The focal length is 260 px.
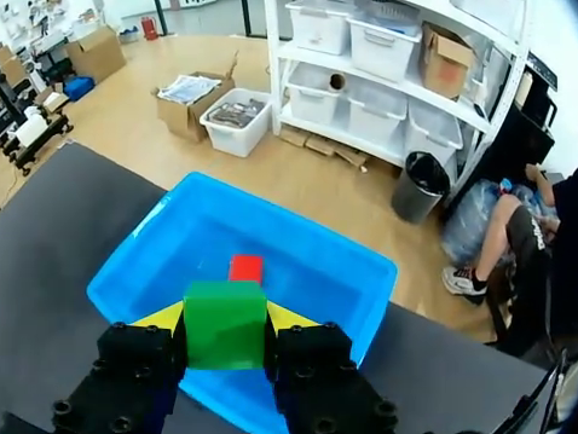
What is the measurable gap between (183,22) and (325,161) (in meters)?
3.032

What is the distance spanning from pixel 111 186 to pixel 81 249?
113 mm

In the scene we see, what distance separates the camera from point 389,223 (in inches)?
46.05

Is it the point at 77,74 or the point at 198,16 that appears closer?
the point at 77,74

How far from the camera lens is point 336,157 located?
1399mm

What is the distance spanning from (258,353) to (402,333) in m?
0.205

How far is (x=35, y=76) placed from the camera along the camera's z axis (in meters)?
1.537

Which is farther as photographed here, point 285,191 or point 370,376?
point 285,191

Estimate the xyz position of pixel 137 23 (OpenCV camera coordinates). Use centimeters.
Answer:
(-208.4, -296.6, 250.7)

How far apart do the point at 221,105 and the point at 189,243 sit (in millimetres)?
1319

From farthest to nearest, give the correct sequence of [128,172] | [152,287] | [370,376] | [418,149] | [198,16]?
[198,16]
[418,149]
[128,172]
[152,287]
[370,376]

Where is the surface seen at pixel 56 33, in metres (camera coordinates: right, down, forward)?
(-2.826, -2.472, 1.572)

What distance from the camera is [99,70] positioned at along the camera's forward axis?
187.1 centimetres

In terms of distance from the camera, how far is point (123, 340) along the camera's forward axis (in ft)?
0.215

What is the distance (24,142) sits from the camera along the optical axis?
48.85 inches

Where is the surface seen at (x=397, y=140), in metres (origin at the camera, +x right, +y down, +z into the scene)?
(0.586, -0.388, 1.227)

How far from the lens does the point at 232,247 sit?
27.8 cm

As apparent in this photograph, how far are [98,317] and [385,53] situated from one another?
3.701ft

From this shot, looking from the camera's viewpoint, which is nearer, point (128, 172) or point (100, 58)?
point (128, 172)

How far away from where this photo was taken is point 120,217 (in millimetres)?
294

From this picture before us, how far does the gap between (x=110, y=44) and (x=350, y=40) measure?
2.581m

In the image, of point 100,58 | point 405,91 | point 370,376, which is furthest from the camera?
point 100,58

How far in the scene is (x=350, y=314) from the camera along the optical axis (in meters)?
0.240
